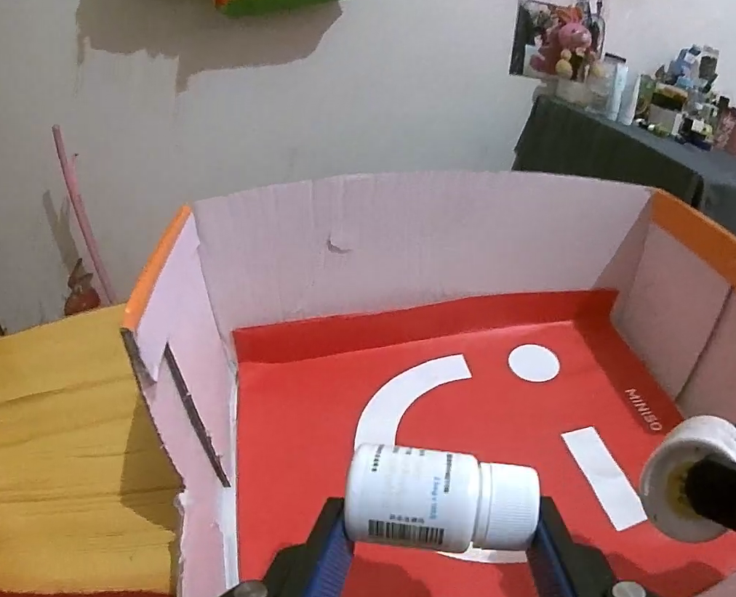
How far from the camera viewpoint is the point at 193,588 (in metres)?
0.12

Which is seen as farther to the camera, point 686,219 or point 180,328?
point 686,219

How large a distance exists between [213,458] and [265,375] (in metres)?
0.08

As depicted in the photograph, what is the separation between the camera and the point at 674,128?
93.3 cm

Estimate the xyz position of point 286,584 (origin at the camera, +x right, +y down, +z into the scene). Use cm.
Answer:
(-1.8, 5.5, 7.4)

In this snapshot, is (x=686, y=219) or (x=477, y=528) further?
(x=686, y=219)

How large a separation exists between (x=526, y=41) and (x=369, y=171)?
23.64 inches

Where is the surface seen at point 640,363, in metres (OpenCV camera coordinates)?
(0.180, 0.037, 0.255)

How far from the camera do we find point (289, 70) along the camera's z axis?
105.7cm

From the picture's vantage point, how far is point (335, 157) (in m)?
1.21

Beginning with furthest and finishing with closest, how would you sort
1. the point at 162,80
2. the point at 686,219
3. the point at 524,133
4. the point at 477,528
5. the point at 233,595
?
the point at 524,133 → the point at 162,80 → the point at 686,219 → the point at 477,528 → the point at 233,595

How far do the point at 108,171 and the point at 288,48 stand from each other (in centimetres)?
58.4

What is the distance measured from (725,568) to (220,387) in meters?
0.27

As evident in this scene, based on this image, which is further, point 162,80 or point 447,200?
point 162,80

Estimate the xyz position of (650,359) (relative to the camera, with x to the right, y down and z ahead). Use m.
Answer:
(0.189, 0.034, 0.255)

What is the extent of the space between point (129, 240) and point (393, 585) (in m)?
1.32

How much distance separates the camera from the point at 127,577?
0.16 meters

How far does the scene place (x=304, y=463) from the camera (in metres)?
0.21

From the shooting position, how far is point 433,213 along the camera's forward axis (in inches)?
9.57

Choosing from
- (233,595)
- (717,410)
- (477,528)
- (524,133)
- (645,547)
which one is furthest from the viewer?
(524,133)

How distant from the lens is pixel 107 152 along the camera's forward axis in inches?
41.71

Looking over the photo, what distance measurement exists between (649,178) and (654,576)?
84.3cm

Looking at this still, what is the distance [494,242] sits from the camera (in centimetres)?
25.6
